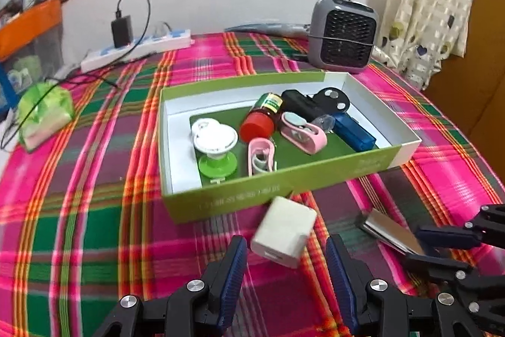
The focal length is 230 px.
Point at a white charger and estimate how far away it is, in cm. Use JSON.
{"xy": [280, 240], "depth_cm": 14.2}
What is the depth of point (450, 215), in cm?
19.7
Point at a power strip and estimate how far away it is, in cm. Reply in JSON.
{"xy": [179, 39], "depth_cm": 36.6}
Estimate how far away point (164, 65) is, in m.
0.316
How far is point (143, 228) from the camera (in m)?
0.148
